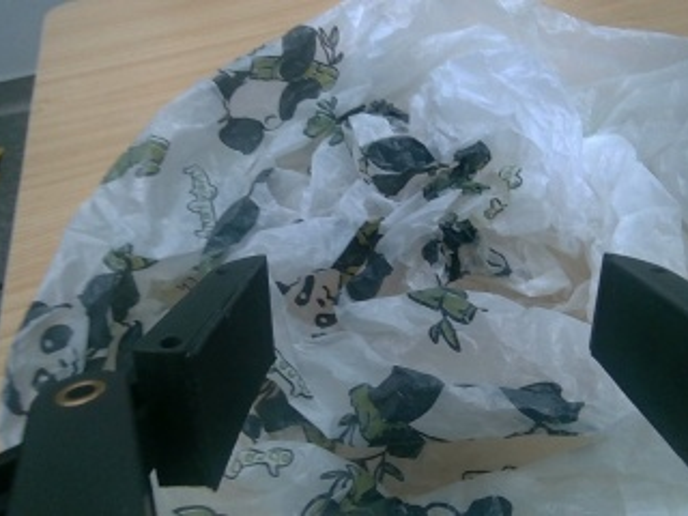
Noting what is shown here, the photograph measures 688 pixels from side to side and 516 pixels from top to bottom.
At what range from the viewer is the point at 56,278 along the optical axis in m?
0.158

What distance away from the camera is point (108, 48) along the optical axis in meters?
0.380

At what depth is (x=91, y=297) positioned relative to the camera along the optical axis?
15.7cm

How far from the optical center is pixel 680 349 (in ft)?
0.228

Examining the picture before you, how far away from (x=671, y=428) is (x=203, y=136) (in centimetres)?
17.3

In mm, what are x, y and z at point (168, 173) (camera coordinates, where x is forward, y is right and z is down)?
(177, -64, -31)

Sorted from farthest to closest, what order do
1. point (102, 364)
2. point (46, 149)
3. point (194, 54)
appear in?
1. point (194, 54)
2. point (46, 149)
3. point (102, 364)

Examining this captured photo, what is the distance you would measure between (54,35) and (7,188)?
104.7 centimetres

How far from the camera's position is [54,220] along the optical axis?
26.4 centimetres

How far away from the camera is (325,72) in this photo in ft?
0.646

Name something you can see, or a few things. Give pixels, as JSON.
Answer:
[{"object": "printed film", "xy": [400, 267]}]

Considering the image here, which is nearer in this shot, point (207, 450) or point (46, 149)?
point (207, 450)

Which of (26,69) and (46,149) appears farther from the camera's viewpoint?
(26,69)

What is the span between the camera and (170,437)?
0.070m

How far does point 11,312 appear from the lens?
0.227m

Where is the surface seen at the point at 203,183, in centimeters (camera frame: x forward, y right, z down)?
(18.2, -5.3, -2.8)

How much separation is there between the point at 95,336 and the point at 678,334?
15.9 cm
